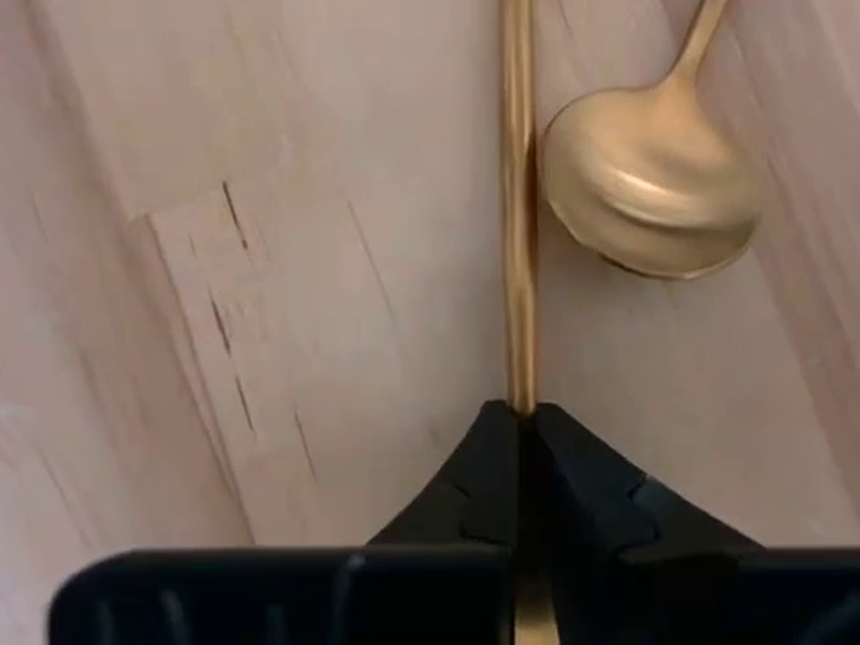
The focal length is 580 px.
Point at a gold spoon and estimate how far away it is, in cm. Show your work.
Location: (649, 181)
Edges: (543, 163), (721, 135)
Apparent size = √((721 − 543)² + (163 − 135)²) = 180 px
True size ≈ 3.2 cm
Distance = focal length × true size / apparent size = 580 × 3.2 / 180 = 10.3 cm
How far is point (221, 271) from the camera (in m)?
0.112
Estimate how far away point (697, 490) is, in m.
0.109
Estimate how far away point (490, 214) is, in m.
0.110
